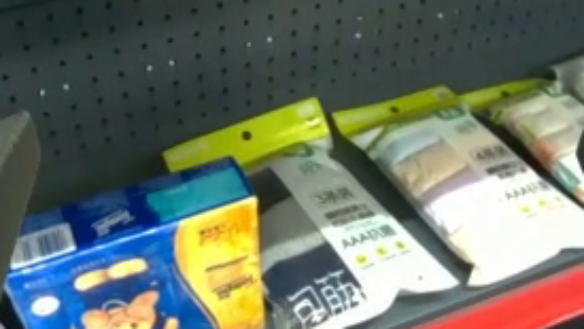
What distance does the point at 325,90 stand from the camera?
0.699 m

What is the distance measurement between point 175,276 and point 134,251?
3.9 cm

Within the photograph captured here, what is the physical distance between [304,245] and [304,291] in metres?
0.043

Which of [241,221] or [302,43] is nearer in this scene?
[241,221]

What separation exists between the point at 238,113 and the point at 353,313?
0.248 metres

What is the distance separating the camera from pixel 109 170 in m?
0.658

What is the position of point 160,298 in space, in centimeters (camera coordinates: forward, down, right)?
(45.9, 8.9, -8.7)

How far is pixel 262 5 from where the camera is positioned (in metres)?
0.614

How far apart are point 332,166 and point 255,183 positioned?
2.94 inches

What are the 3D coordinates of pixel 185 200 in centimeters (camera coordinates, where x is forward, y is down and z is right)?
(44.1, 2.3, -6.7)

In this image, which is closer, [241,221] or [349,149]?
[241,221]

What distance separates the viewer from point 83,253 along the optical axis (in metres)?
0.412

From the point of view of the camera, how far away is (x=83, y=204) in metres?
0.440

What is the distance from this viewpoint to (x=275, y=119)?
2.197 feet

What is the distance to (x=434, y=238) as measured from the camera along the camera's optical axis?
1.927 feet

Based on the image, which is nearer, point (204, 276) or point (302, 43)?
point (204, 276)

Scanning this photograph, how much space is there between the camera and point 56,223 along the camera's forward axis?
42.9cm

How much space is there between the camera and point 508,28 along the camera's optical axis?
0.750 meters

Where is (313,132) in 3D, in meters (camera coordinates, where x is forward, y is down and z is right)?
(0.663, -0.030, 0.020)

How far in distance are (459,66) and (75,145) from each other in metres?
0.405

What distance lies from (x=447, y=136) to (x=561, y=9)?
235 mm
